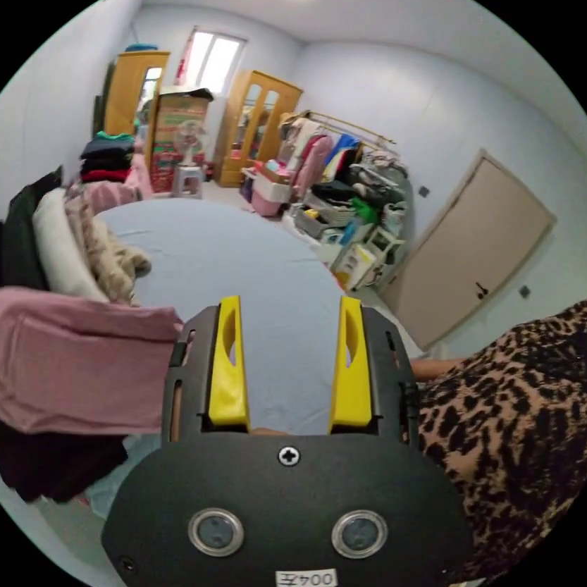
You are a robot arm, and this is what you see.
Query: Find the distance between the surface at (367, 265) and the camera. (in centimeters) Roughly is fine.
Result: 185 cm
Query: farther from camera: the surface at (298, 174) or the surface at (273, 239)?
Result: The surface at (298, 174)
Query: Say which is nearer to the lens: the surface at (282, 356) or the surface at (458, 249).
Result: The surface at (282, 356)
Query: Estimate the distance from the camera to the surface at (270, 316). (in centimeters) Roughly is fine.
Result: 58 cm
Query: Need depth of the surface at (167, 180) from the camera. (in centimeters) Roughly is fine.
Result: 189 cm
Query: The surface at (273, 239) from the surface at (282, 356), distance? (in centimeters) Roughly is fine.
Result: 53 cm
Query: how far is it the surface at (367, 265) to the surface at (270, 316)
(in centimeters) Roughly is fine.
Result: 153 cm
